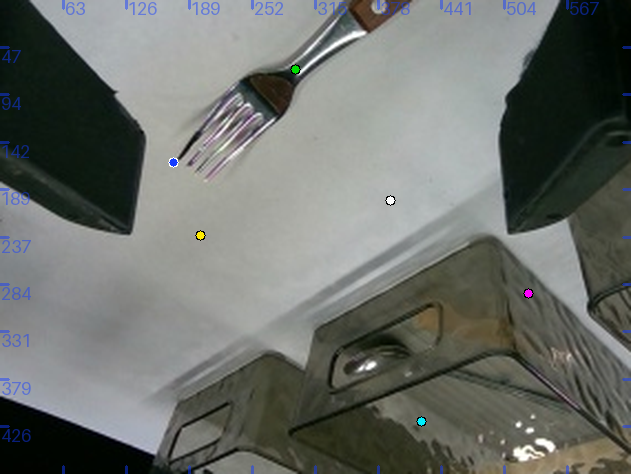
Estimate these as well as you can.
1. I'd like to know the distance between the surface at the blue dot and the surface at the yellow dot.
around 5.3 cm
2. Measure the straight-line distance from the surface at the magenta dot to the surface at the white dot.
around 8.9 cm
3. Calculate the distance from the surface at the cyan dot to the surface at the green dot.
around 29.1 cm
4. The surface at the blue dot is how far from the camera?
around 25.9 cm
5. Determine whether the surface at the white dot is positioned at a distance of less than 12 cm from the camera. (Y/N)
N
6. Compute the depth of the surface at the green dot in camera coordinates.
around 21.1 cm
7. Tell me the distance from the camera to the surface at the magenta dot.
around 24.8 cm
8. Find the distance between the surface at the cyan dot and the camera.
around 37.6 cm
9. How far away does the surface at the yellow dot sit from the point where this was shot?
around 29.5 cm
